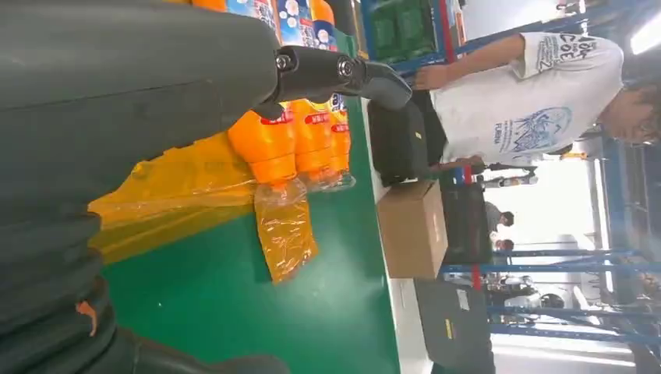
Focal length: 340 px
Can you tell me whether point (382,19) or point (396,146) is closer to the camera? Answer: Point (396,146).
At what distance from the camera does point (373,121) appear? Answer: Approx. 0.871 metres.
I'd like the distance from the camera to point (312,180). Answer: Approx. 0.478 metres.
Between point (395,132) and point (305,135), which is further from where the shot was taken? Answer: Point (395,132).
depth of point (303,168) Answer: Approx. 0.468 metres.
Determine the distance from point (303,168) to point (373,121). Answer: Approx. 0.453 metres.
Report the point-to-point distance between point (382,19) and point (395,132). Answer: Approx. 2.040 metres.
